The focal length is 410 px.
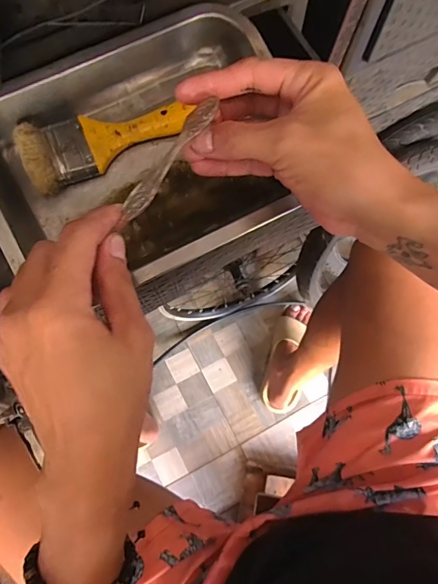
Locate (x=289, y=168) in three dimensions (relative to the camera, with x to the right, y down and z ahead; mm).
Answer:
(43, -75, 252)

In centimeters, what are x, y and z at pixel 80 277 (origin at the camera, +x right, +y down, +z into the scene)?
(-7.3, -0.8, 21.9)

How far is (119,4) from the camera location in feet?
1.151

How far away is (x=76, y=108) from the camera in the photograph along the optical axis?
1.191 ft

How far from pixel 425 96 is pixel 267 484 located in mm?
838

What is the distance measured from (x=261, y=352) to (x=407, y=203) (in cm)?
84.5

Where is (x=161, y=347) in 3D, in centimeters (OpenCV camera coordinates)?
(-14.8, 14.4, 106.0)

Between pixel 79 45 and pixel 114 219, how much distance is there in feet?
0.596

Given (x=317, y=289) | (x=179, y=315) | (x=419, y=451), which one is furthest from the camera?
(x=179, y=315)

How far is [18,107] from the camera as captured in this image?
1.104 ft

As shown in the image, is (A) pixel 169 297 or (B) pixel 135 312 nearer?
(B) pixel 135 312

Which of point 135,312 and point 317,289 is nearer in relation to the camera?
point 135,312

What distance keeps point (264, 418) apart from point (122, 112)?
827 millimetres

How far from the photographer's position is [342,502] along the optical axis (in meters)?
0.435

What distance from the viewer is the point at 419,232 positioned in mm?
244

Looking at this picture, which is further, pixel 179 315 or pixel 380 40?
pixel 179 315

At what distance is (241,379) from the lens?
103.8 centimetres

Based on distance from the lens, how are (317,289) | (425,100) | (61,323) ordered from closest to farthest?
(61,323) < (425,100) < (317,289)

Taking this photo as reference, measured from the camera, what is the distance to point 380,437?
0.466 m

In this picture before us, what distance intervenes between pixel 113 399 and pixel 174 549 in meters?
0.332

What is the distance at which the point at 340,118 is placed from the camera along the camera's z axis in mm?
245

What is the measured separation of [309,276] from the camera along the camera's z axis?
2.826ft

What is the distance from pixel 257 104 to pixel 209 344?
0.816 m
